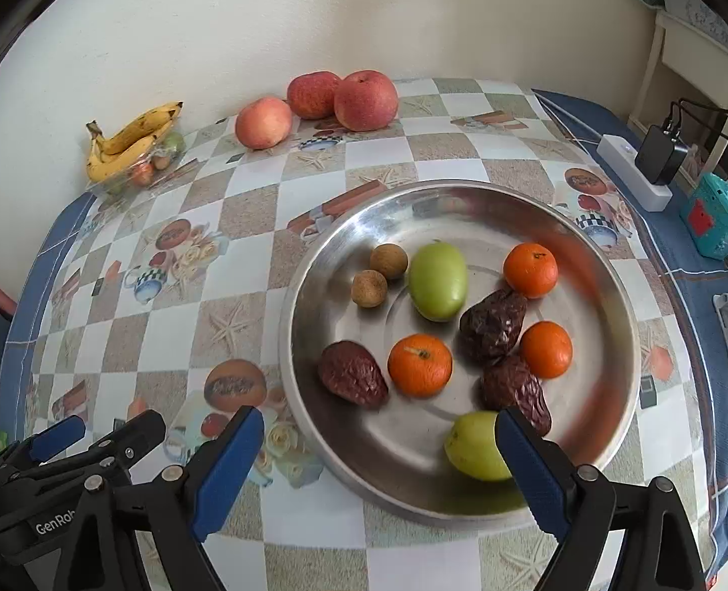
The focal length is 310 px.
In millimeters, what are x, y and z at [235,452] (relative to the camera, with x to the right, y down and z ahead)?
(-41, 49, 83)

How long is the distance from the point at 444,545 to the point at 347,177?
0.302 metres

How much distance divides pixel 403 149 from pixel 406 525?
1.054 feet

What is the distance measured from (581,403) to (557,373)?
34mm

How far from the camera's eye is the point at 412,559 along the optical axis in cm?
12.7

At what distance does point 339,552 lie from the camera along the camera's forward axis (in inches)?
5.30

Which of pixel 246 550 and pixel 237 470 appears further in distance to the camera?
pixel 246 550

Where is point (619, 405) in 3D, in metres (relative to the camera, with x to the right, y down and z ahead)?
(0.153, 0.062, 0.129)

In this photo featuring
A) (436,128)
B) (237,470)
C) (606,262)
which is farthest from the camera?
(436,128)

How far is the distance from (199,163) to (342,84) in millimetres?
229

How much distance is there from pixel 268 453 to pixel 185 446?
2.79 inches

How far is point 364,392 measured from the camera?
6.52 inches

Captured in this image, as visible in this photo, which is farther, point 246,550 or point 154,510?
point 246,550

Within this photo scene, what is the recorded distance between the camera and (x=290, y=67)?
383mm

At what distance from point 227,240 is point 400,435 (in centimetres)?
22.8

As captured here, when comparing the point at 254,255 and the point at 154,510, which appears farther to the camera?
the point at 254,255

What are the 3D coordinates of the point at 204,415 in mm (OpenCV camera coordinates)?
(-117, 84, 190)

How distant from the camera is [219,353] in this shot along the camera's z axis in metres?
0.214

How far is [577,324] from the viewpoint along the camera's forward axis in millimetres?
182

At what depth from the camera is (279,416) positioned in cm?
18.5

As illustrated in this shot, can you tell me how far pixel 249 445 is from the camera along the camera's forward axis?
0.093 m

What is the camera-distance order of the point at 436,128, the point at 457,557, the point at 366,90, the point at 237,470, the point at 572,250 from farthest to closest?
the point at 436,128, the point at 366,90, the point at 572,250, the point at 457,557, the point at 237,470

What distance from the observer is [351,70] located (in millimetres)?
396
